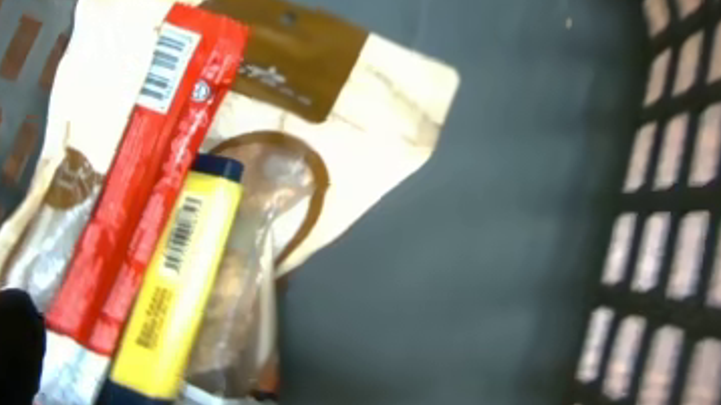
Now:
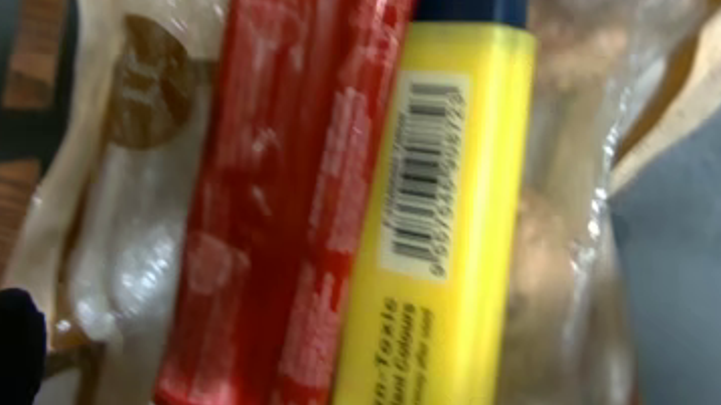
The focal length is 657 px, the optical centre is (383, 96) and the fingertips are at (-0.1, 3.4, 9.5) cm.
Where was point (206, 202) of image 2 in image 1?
[87, 234]
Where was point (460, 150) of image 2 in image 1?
[196, 226]
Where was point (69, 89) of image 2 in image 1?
[31, 176]
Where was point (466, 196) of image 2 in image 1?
[196, 246]
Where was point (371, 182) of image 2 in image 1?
[160, 235]
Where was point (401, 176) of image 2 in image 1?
[173, 234]
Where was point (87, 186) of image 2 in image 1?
[30, 223]
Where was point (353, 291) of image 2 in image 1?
[143, 280]
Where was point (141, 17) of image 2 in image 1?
[75, 149]
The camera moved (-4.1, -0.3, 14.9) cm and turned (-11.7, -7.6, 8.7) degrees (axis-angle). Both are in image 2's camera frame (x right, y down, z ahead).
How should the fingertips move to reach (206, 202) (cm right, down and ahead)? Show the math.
Match in image 1: (87, 234)
Lens distortion: small
With the camera's turn undone = (87, 234) rotated by (11.7, 7.6, -8.7) degrees = (205, 129)
Shift in y = 129 − 202 = -73 px
Pixels from centre = 129 − 96 = 33 px
Depth = (focal length × move down − pixels from centre × move ahead) / shift = (657 × (-0.3) − 33 × 14.9) / (-73) = (-197.1 − 491.7) / (-73) = -688.8 / (-73) = 9.4 cm
Right of the camera = (x − centre x) × depth / focal length = (206 − 383) × 9.4 / 657 = -2.5 cm
Down from the camera = (y − centre y) × depth / focal length = (202 − 96) × 9.4 / 657 = 1.5 cm
Offset = (right, down, depth) − fingertips = (-2.5, 1.5, 9.4) − (-0.1, 3.4, 9.5) = (-2.4, -1.9, -0.1) cm
Is that point where the fingertips would close? maybe
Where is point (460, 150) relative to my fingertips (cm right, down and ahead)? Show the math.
Match in image 1: (196, 226)
Lens distortion: small
With the camera's turn undone = (196, 226) rotated by (11.7, 7.6, -8.7) degrees = (301, 108)
Shift in x = 301 − 460 = -159 px
Pixels from centre = 301 − 383 = -82 px
Depth = (focal length × move right − pixels from centre × move ahead) / shift = (657 × (-4.1) − (-82) × 14.9) / (-159) = (-2693.7 − (-1221.8)) / (-159) = -1471.9 / (-159) = 9.3 cm
Right of the camera = (x − centre x) × depth / focal length = (460 − 383) × 9.3 / 657 = 1.1 cm
Down from the camera = (y − centre y) × depth / focal length = (150 − 96) × 9.3 / 657 = 0.8 cm
Offset = (right, down, depth) − fingertips = (1.1, 0.8, 9.3) − (-0.1, 3.4, 9.5) = (1.2, -2.6, -0.2) cm
Is that point where the fingertips would close? no
